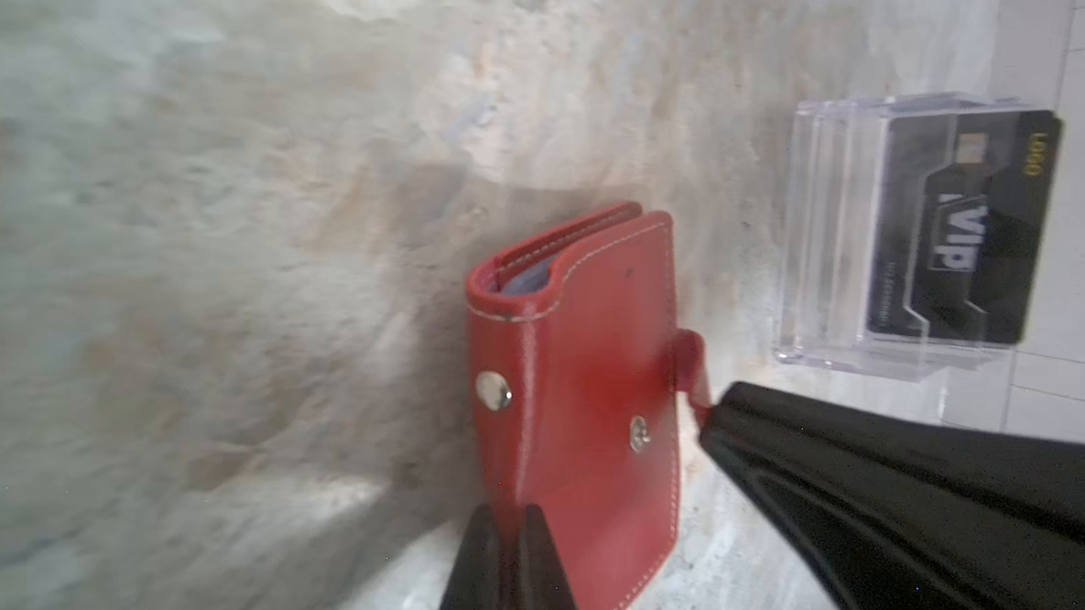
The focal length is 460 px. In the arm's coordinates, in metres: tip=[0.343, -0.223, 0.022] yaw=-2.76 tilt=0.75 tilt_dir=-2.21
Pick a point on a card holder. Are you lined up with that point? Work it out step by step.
Card holder: at (578, 397)
Spot straight below the gripper: (469, 498)
Offset right in the image ~ 0.018 m
Offset up in the image ~ 0.023 m
Image right, in the arm's axes = (cos(yaw), sin(yaw)) = (cos(-2.76), sin(-2.76)) = (-0.928, -0.372)
Image up, in the arm's axes = (-sin(yaw), cos(yaw)) = (0.372, -0.928)
Move = offset right * image right + offset up * image up = 0.018 * (-0.928, -0.372) + 0.023 * (0.372, -0.928) = (-0.008, -0.028) m
Goal = tip + move = (0.343, -0.223) + (-0.008, -0.028) = (0.335, -0.251) m
Length of the move = sqrt((-0.008)**2 + (-0.028)**2) = 0.029 m
Lined up (within 0.02 m)? 0.029 >= 0.02, so no
